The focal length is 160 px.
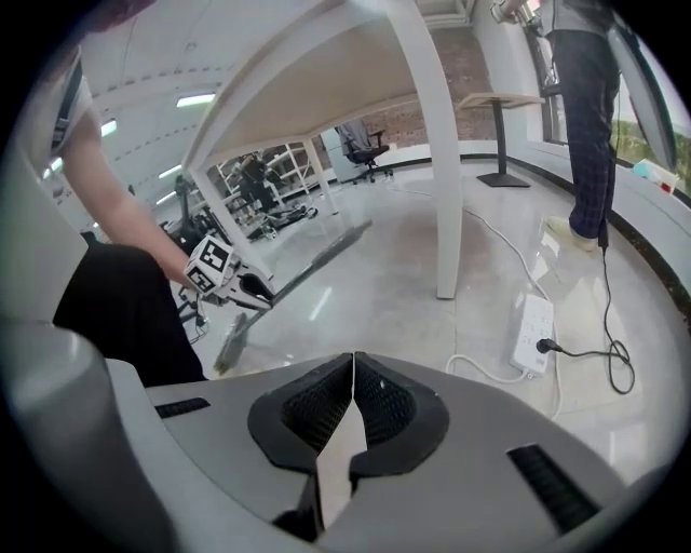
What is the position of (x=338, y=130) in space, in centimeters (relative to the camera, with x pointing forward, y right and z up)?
(187.4, -18.6, 212.2)

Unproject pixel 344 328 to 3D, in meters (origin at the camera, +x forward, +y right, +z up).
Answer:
(0.489, -0.020, -0.157)

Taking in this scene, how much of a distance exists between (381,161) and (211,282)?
11.329 ft

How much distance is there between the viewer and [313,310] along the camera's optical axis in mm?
587

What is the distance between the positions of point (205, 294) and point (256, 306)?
10.6 centimetres

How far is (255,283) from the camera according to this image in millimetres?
345

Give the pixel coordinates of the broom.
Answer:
(314, 259)

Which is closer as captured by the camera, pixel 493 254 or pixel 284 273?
pixel 493 254

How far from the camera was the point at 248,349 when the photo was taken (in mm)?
532

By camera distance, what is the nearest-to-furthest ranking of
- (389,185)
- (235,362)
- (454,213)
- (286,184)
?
(454,213)
(235,362)
(389,185)
(286,184)

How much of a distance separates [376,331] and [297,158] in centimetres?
397.4

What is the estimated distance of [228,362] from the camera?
50.7 cm

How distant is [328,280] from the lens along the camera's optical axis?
69.6cm

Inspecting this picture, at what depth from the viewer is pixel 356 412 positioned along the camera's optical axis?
0.999ft

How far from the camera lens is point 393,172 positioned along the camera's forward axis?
7.539 feet

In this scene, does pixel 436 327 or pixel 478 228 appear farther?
pixel 478 228

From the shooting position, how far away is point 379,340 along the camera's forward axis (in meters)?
0.425

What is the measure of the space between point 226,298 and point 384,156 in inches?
135.04

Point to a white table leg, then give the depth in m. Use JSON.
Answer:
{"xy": [437, 161], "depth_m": 0.237}
